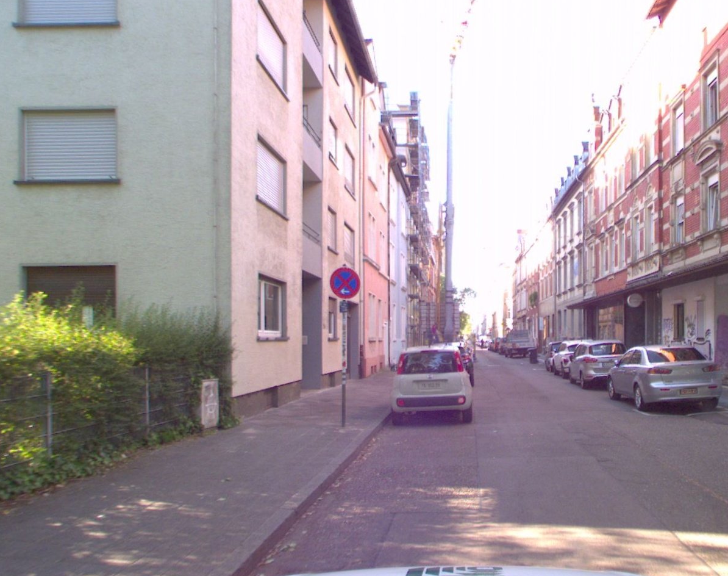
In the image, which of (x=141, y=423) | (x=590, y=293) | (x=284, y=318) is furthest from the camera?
(x=590, y=293)

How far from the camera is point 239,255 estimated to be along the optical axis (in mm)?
11306

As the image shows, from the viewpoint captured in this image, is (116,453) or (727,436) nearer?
(116,453)

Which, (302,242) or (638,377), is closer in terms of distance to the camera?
(638,377)

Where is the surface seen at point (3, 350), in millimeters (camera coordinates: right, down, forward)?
(-3342, 616, 6096)

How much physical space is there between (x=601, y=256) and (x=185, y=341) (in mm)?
28711

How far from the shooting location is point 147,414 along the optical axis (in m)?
8.23

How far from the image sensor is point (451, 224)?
143 feet

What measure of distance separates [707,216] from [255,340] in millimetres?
15100

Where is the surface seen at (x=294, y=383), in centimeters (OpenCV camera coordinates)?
(-163, 235, 1479)

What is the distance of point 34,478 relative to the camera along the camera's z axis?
6.06 m

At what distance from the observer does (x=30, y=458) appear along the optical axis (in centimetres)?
613

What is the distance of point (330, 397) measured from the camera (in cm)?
1562

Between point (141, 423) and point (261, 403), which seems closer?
point (141, 423)

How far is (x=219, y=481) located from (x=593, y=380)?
15.4 m

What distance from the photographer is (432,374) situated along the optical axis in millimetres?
11278

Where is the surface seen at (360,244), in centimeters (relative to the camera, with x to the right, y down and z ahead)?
(0, -163, 2412)

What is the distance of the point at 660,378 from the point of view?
470 inches

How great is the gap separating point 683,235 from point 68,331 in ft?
67.8

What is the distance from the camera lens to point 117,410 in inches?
304

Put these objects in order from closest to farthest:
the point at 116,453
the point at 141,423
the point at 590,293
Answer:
the point at 116,453, the point at 141,423, the point at 590,293

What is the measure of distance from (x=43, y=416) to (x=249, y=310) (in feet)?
17.9

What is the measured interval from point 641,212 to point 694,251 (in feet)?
20.3
